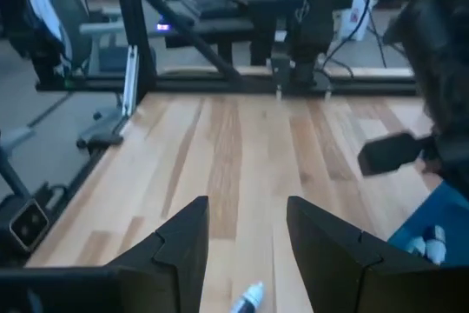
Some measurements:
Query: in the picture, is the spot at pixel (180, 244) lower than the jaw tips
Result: Yes.
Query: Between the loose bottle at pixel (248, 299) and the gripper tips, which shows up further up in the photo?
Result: The gripper tips.
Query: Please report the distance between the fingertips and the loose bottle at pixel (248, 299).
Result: ~7.3 in.
